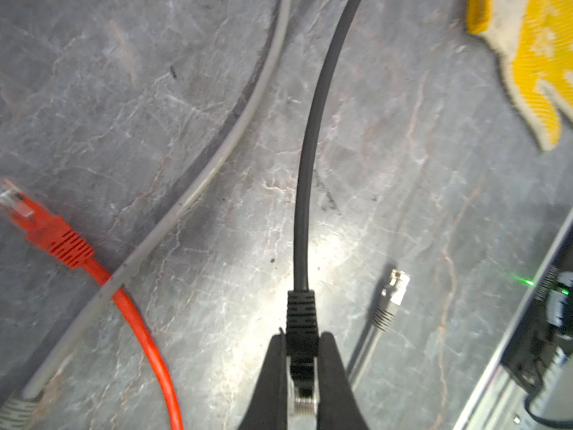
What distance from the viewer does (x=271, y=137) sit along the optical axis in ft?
0.482

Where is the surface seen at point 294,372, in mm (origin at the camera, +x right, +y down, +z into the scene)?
(3, 45, 75)

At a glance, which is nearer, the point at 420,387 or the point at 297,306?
the point at 297,306

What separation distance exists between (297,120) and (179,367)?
0.153 metres

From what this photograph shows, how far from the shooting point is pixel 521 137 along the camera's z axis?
0.225m

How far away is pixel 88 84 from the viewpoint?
0.118 m

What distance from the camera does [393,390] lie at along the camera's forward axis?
0.651 ft

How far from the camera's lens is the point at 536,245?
0.248m

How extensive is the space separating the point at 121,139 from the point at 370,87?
15.5 centimetres

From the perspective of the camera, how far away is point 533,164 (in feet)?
0.768

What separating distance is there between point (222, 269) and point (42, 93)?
11.3 cm

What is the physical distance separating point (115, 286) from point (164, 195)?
1.96 inches

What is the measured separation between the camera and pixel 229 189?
142 mm

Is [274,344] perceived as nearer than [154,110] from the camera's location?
Yes

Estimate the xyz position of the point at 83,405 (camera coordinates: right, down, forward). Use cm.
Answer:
(-10.3, 9.1, 12.9)

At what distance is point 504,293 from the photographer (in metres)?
0.237

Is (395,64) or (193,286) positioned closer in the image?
(193,286)

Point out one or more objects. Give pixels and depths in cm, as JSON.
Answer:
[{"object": "red plug", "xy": [37, 227], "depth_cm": 10.9}, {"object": "tabletop", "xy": [413, 178], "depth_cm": 18.5}, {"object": "gray plug", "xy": [393, 294], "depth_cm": 17.7}, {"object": "black network plug", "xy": [301, 313], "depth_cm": 9.2}]
